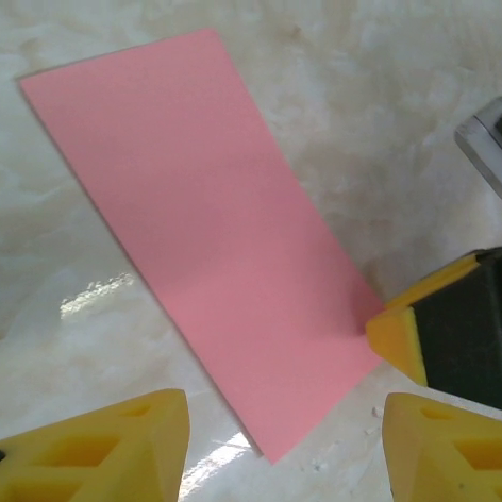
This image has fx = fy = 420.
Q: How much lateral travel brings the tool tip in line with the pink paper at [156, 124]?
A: Roughly 5.8 centimeters to the left.
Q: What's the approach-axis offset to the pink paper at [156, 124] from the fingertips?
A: Close to 12.2 centimeters.
